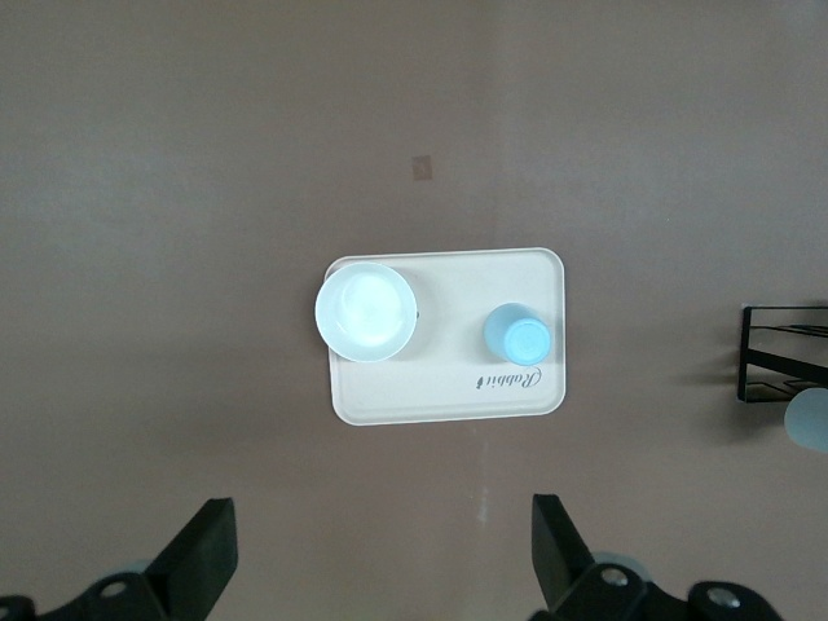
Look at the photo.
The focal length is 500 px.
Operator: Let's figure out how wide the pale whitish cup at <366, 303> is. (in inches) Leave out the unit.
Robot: 4.7
